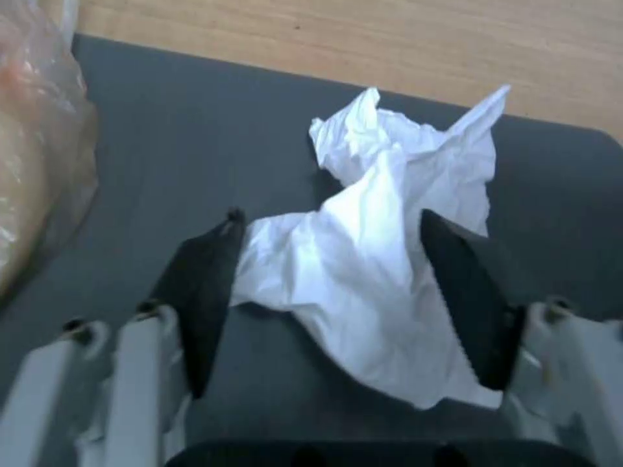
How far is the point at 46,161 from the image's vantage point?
0.099m

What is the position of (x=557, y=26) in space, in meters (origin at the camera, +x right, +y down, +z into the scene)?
(0.235, -0.149, 0.297)

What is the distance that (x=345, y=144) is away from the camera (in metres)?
0.135

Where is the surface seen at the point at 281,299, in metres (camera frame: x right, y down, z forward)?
(-0.010, 0.017, 0.107)

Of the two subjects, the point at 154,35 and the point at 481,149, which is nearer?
the point at 481,149

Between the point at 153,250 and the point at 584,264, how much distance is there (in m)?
0.204

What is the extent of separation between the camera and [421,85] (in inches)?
8.12

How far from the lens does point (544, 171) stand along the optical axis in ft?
0.621

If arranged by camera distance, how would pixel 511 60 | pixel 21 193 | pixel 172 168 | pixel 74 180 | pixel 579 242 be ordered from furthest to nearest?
pixel 511 60 > pixel 579 242 > pixel 172 168 > pixel 74 180 > pixel 21 193

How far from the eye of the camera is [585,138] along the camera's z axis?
219 millimetres

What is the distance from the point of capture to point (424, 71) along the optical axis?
0.214 metres

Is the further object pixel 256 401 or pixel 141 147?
pixel 141 147

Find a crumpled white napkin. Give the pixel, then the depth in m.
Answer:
(382, 261), 0.106 m

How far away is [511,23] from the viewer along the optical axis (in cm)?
27.8

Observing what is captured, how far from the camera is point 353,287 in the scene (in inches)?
4.20

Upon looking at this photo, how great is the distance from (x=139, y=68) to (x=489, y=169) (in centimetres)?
16.9

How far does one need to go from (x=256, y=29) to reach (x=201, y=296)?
15.5 cm
